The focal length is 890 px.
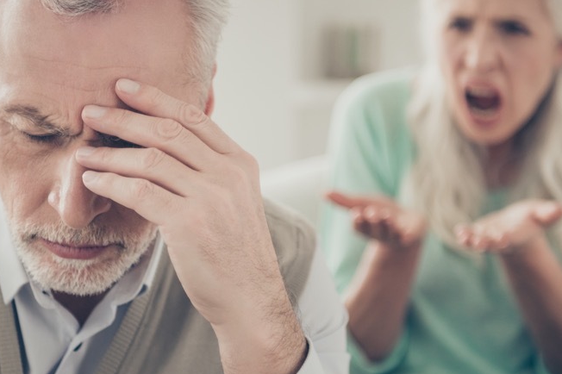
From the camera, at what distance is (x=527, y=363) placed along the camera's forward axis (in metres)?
1.65

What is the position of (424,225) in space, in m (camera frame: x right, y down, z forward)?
(0.24, 0.06, 1.51)

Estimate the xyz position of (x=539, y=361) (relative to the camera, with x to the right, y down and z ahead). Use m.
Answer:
(0.46, 0.31, 1.61)

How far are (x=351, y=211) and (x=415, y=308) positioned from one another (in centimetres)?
33

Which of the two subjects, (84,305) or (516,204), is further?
(516,204)

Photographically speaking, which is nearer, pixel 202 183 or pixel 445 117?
pixel 202 183

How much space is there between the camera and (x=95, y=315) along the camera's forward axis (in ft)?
3.51

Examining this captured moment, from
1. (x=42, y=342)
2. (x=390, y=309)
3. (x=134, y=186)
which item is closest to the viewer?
(x=134, y=186)

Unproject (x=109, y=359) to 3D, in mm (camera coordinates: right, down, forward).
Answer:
(-205, 208, 1056)

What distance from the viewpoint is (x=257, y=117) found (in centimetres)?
286

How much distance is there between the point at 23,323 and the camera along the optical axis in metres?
1.06

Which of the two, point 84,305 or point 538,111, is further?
point 538,111

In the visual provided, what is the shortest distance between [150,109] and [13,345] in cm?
34

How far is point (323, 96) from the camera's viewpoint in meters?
3.11

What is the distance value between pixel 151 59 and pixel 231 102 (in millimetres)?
1852

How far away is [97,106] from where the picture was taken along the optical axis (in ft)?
3.00

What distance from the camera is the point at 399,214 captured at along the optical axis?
1453mm

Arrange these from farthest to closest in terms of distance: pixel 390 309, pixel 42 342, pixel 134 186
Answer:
pixel 390 309
pixel 42 342
pixel 134 186

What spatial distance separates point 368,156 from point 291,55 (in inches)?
48.5

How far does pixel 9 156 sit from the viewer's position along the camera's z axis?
38.0 inches

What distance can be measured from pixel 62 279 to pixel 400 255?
0.71 m

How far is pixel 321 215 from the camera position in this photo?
6.39ft

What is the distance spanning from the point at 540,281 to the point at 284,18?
5.18 feet
